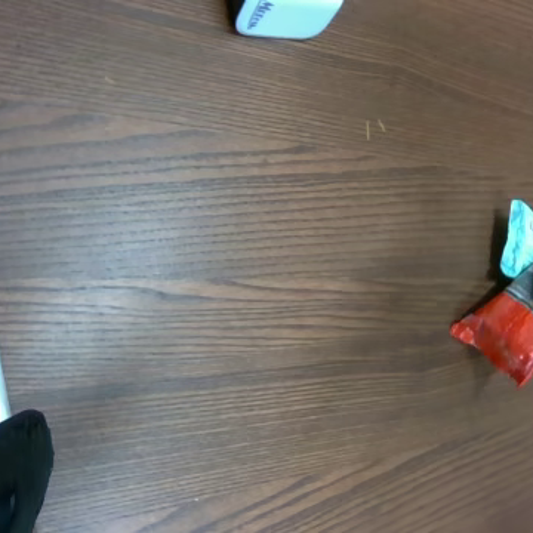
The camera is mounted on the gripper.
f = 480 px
Do we move right or left to line up with the white barcode scanner at pixel [310, 21]? Return JSON.
Answer:
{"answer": "right"}
The white barcode scanner at pixel [310, 21] — how far ahead of the fingertips along the approach axis? Answer in cm. Return JSON.
Answer:
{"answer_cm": 39.2}
In the gripper's frame of reference, is the white barcode scanner at pixel [310, 21] up or down from the jaws' axis, and how much? Answer in cm. Return JSON. Positive means up.
Answer:
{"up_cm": 8.1}
